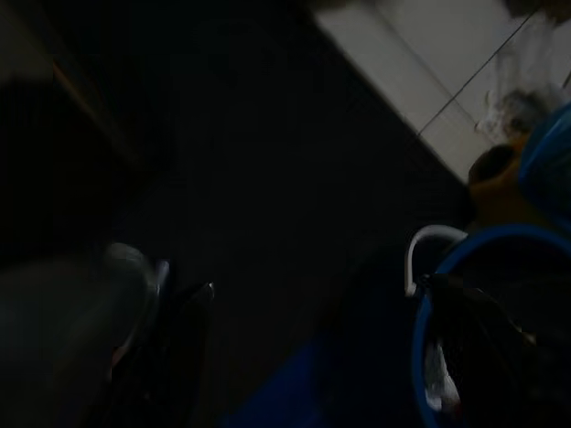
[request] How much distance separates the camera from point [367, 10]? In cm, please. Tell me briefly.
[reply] Approximately 75.9 centimeters.
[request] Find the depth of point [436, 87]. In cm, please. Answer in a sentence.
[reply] Its depth is about 77.3 centimeters.
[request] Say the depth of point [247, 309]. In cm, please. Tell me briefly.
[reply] Looks like 64.9 centimeters.
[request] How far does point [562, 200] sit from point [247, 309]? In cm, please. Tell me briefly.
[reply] 52.4 centimeters or so.
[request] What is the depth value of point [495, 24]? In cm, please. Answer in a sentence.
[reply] The camera is 81.7 centimeters from point [495, 24].
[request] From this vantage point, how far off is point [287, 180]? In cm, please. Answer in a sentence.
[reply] I'd say 68.5 centimeters.
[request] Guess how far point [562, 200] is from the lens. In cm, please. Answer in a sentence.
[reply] Its depth is about 54.3 centimeters.
